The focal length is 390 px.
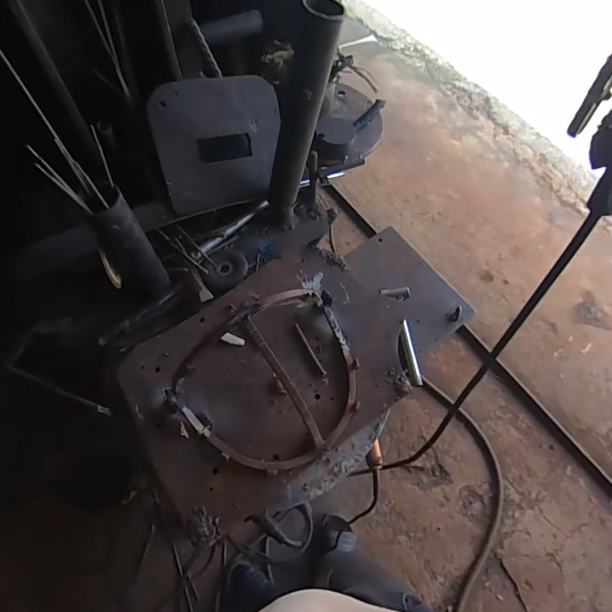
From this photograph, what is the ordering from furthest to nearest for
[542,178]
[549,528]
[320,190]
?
[542,178]
[320,190]
[549,528]

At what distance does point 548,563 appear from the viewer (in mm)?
1225

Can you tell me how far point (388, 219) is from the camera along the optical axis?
1794mm

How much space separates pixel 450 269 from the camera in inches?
67.65

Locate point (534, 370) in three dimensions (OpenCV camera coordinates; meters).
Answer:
(0.879, 0.249, 1.485)

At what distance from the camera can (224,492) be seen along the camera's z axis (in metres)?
0.48

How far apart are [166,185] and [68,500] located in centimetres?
105.1

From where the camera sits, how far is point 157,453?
1.644 feet

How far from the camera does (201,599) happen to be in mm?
1120

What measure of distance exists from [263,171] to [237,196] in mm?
69

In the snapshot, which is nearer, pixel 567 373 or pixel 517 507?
pixel 517 507

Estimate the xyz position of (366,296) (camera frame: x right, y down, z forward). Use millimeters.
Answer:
(98, -16, 620)

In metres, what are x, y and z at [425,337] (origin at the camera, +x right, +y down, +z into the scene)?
(0.292, 0.078, 0.944)

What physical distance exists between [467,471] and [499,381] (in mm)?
360

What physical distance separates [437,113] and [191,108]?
2.14 meters

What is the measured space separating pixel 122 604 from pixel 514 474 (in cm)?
128.5

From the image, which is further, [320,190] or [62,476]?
[320,190]

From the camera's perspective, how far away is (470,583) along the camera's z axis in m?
1.18

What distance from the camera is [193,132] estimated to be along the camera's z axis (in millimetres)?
604

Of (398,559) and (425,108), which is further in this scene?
(425,108)

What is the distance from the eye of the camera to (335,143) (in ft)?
2.24

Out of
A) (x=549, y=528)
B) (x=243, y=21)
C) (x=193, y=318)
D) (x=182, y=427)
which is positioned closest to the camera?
(x=182, y=427)

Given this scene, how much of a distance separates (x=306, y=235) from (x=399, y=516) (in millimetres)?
1008
